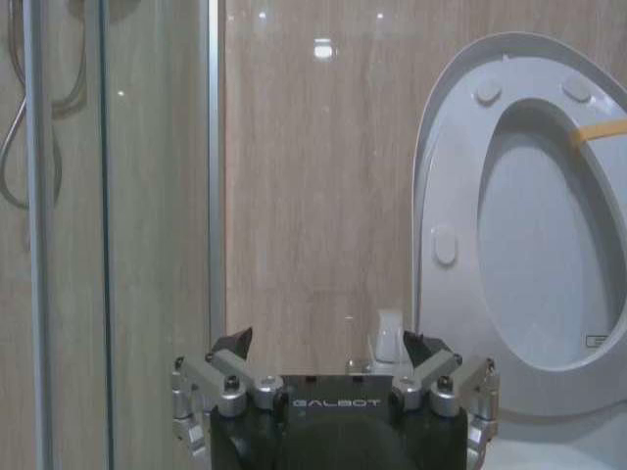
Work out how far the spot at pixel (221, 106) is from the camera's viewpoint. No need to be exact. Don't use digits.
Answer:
Seventy-eight centimetres
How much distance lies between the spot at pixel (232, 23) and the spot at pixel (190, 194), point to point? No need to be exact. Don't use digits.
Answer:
Thirty-five centimetres
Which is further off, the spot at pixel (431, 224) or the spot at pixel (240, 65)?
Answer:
The spot at pixel (240, 65)
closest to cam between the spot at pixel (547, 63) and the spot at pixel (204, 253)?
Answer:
The spot at pixel (547, 63)
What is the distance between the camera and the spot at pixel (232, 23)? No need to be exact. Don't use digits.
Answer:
Eighty-one centimetres
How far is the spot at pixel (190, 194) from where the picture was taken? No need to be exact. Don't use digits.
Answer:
Seventy-eight centimetres
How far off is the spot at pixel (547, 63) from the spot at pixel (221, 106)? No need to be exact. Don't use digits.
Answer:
Sixty-six centimetres
